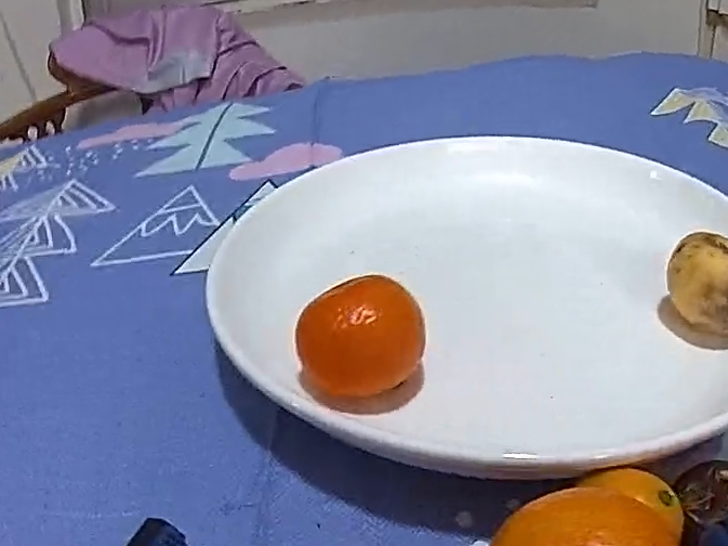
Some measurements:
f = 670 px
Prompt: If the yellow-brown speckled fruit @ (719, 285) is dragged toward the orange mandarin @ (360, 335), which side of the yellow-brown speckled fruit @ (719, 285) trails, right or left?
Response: right

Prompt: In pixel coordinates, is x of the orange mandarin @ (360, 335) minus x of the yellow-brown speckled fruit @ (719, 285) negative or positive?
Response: negative

